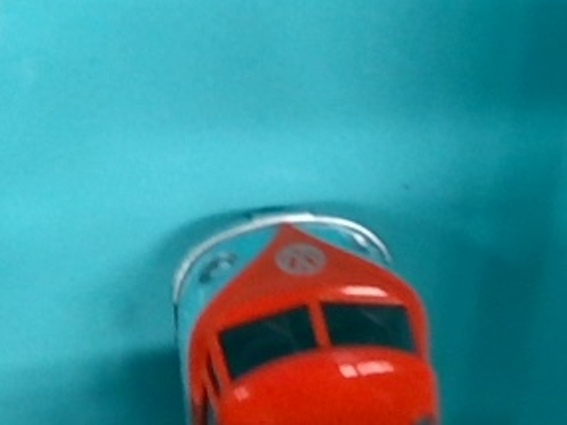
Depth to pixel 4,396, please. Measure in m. 0.180 m
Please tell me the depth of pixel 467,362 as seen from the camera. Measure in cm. 20.5 cm
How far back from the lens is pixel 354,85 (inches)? 6.7 in
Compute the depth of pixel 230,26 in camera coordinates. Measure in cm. 16.1 cm
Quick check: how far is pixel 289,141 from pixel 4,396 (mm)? 90 mm
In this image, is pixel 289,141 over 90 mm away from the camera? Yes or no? yes
